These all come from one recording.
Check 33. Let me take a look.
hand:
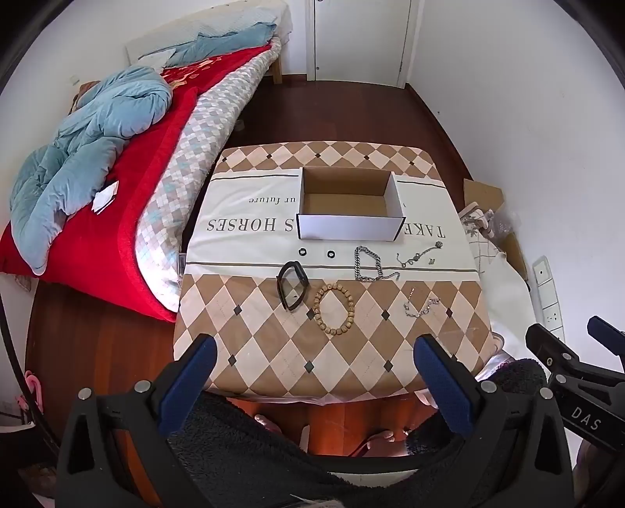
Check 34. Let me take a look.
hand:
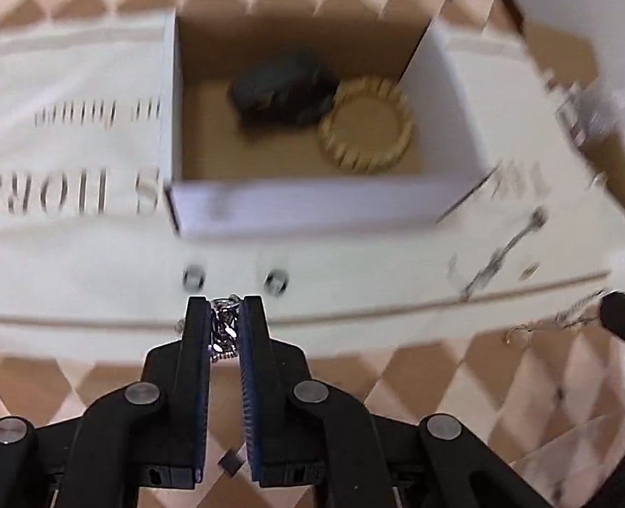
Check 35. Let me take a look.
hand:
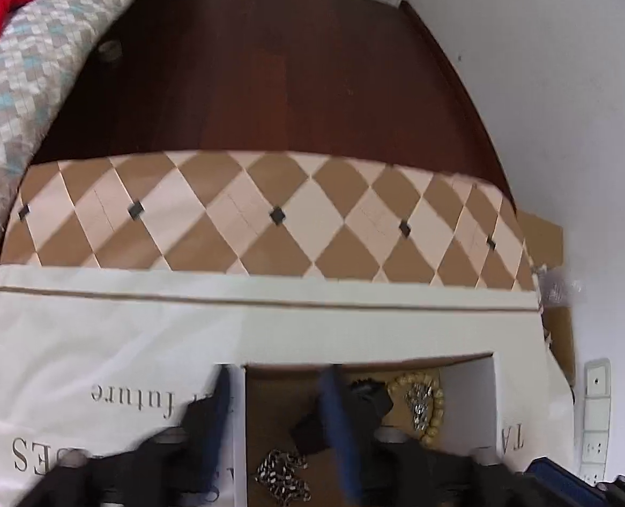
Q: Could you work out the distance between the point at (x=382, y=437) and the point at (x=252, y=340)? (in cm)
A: 16.6
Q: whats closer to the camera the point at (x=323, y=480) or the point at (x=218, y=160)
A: point at (x=323, y=480)
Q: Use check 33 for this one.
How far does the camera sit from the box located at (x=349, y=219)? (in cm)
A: 38.0
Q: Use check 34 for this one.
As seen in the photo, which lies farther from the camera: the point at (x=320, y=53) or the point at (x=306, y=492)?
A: point at (x=320, y=53)
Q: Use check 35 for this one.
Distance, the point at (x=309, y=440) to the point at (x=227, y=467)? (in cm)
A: 7.2
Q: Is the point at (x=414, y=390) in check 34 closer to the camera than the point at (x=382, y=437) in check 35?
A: No.
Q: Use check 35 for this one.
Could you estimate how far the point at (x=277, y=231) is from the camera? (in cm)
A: 27.0
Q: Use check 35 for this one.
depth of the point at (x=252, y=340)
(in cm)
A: 23.2
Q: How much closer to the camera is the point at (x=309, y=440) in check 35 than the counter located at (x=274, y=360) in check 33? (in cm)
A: 16.7
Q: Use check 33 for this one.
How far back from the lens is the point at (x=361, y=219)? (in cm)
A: 38.0
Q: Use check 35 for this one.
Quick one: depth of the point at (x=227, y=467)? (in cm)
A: 19.1
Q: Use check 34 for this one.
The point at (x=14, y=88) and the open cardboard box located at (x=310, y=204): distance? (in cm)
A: 24.8
